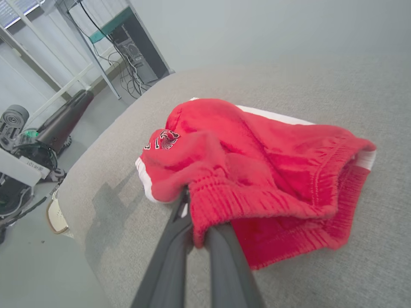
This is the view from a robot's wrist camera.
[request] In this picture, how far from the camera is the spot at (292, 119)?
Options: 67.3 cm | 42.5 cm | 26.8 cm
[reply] 26.8 cm
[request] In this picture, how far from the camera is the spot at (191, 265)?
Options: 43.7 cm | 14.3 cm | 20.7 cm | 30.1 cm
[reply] 20.7 cm
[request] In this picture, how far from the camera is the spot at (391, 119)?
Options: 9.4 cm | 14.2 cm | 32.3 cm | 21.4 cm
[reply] 21.4 cm
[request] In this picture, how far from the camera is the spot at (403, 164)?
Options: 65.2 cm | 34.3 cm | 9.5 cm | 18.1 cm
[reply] 18.1 cm
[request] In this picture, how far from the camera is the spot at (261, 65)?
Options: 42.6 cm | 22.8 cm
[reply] 42.6 cm
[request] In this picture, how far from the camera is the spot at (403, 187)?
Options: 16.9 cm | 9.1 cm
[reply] 16.9 cm
